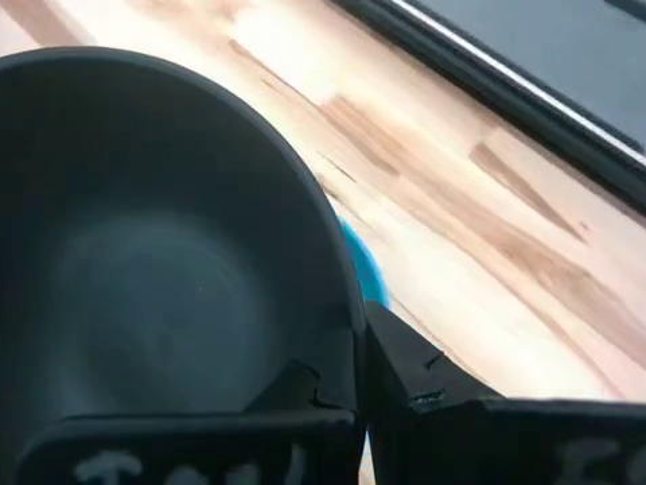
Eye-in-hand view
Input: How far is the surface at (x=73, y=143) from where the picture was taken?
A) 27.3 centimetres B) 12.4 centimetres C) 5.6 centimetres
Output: B
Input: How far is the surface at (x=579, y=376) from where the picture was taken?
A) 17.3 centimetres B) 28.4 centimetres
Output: B
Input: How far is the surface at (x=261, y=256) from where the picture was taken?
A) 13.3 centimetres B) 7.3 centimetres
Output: A
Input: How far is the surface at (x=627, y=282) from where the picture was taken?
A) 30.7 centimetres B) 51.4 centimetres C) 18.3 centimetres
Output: A
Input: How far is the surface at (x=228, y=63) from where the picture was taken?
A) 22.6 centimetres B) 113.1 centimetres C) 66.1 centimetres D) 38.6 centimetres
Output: D
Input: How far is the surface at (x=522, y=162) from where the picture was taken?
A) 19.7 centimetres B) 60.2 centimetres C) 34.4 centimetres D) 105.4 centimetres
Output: C
